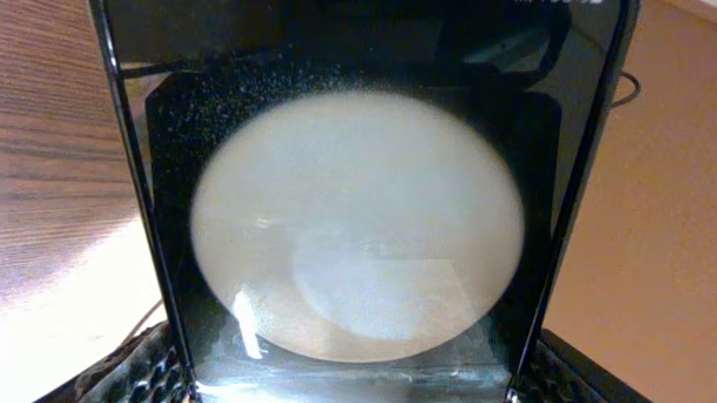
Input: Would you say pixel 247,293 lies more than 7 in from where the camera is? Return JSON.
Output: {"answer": false}
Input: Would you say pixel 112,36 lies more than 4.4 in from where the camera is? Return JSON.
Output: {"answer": false}
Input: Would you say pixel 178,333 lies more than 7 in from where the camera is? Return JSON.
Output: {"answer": false}
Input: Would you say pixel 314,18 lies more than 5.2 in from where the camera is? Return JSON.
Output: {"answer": false}
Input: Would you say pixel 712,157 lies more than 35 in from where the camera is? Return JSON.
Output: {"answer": false}
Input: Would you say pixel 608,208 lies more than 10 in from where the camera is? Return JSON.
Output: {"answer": true}
